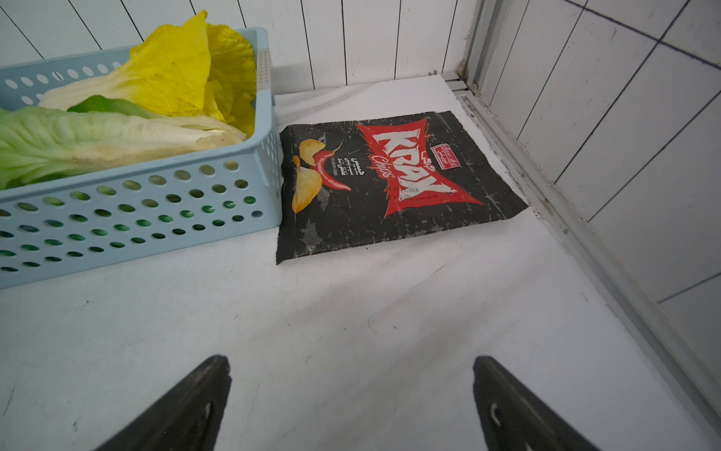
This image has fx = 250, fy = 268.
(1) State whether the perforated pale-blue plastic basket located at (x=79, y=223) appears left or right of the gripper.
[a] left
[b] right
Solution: [a]
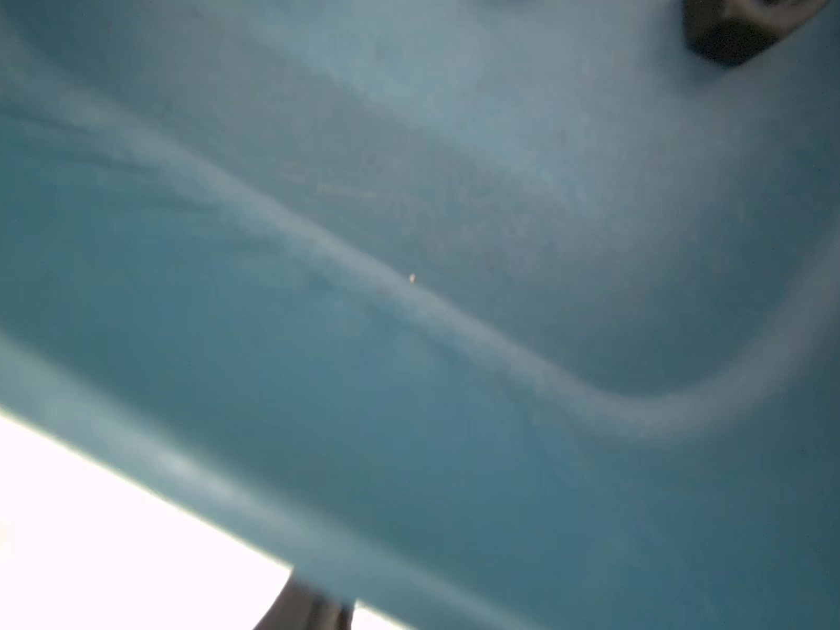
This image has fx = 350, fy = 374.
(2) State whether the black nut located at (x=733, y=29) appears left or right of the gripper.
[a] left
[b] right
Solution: [b]
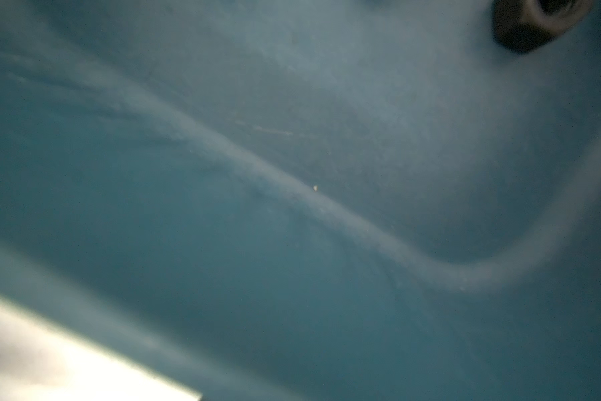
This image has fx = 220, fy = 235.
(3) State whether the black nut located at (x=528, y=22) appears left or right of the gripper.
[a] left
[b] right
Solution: [b]
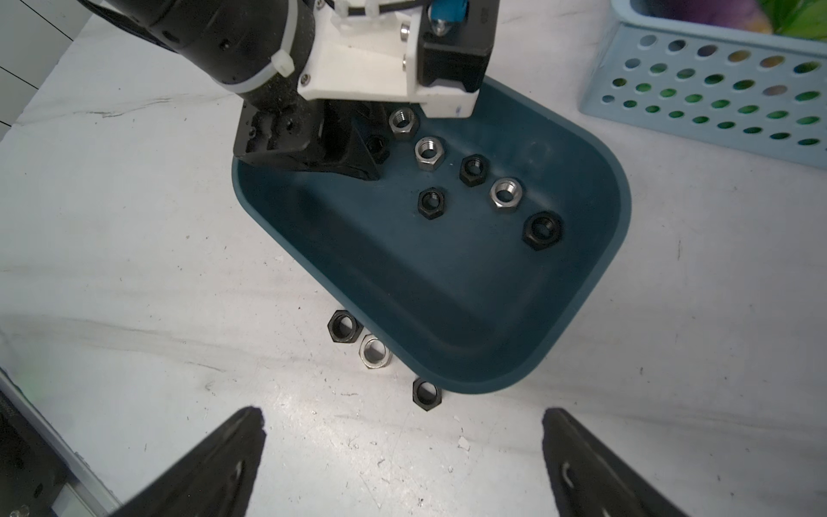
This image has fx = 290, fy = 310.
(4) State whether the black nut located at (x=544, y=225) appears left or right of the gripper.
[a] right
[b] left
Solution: [a]
